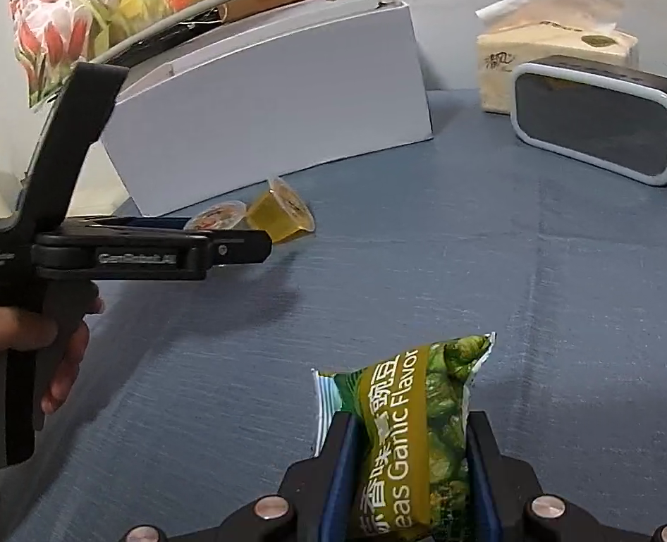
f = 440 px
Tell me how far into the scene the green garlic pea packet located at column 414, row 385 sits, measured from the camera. 10.4 centimetres
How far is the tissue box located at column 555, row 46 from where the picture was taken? 28.1 centimetres
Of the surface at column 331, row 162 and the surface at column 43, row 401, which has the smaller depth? the surface at column 43, row 401
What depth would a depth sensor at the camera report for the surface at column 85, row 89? 16.5 centimetres
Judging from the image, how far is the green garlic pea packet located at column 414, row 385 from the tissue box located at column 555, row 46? 31.4 centimetres
